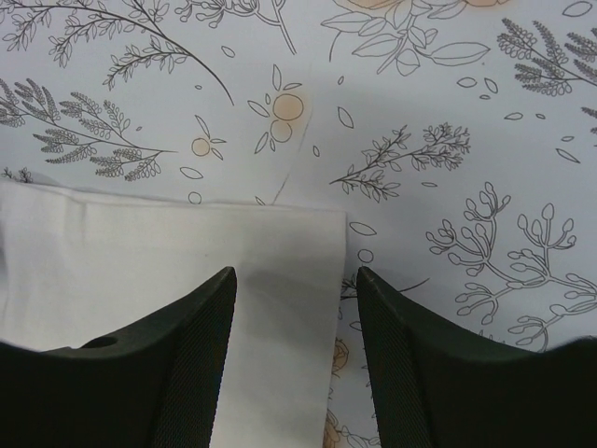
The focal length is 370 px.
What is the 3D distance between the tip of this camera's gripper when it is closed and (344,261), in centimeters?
2.2

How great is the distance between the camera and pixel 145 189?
0.168m

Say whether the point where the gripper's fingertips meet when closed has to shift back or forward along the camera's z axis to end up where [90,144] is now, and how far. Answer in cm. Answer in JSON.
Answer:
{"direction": "forward", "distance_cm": 2.2}

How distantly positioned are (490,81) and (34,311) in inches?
9.27

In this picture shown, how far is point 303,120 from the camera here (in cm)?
15.1

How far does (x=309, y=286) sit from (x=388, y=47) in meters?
0.101

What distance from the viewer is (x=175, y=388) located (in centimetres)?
8.0

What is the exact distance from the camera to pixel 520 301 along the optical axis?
0.142 meters

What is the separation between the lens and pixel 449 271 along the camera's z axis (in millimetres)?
146

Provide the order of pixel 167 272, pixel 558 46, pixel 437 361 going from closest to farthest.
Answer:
pixel 437 361 → pixel 558 46 → pixel 167 272

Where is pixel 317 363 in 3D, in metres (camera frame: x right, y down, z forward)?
(0.008, 0.059, 0.160)

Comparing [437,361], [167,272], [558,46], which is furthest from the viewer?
[167,272]

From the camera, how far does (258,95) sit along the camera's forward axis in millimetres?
153

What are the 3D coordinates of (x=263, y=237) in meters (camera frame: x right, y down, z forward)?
(-0.015, 0.004, 0.159)

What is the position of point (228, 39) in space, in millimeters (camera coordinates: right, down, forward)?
(-30, -80, 154)

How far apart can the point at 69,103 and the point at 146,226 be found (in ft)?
0.229

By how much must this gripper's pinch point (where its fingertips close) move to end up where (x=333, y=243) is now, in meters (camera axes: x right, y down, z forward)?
(0.016, -0.013, 0.004)

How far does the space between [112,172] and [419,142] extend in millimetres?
138

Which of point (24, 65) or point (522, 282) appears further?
point (24, 65)

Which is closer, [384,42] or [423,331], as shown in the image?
[423,331]

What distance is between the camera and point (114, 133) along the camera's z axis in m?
0.169

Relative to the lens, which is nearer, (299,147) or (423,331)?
(423,331)

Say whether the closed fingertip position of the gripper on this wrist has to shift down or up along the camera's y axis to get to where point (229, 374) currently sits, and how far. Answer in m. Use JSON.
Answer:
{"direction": "down", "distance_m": 0.049}

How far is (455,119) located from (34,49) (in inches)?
7.62

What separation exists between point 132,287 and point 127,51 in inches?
4.27

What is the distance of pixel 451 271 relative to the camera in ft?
0.478

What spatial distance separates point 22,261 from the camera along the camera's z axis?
0.185m
